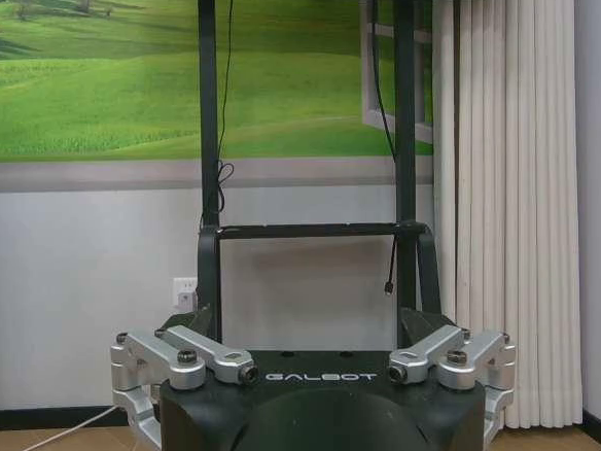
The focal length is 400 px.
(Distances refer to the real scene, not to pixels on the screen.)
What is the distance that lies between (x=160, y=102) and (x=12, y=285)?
2.223 feet

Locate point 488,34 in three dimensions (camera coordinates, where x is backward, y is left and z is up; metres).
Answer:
(-1.065, -0.494, 0.504)

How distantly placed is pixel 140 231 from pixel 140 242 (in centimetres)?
3.3

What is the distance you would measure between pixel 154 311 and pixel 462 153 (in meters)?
0.966

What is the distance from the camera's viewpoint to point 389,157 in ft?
3.932

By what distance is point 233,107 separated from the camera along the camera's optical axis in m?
1.151

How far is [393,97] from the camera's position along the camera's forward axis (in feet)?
3.899

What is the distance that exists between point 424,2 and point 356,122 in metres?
0.393

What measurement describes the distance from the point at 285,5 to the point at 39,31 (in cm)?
69.7

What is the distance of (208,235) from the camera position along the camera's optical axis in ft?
3.053

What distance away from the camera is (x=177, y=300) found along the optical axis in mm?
1158

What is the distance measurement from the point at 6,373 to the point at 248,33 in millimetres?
1209

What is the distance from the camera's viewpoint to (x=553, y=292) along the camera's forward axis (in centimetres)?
110.5

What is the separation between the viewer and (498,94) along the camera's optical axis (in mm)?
1076

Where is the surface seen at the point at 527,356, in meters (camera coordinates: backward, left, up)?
(-1.111, -0.617, -0.358)

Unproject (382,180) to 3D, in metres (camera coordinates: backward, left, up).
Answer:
(-1.200, -0.240, 0.133)

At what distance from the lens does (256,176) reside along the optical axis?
1168 millimetres

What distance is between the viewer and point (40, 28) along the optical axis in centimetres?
109.3
